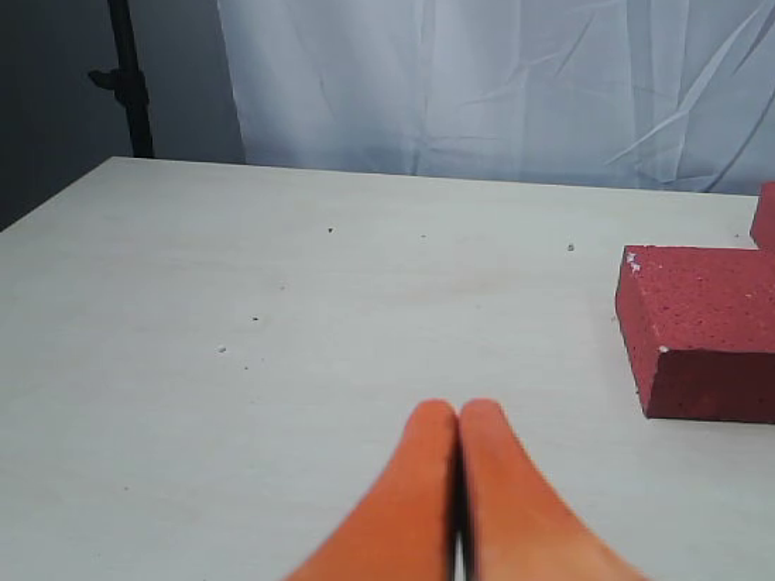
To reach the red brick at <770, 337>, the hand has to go right.
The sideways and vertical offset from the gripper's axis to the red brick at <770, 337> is 6.9 inches right and 3.9 inches down.
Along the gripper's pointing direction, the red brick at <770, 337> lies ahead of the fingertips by 9.8 inches.
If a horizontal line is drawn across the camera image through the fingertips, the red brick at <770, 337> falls above it.
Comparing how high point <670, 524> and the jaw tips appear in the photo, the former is lower.
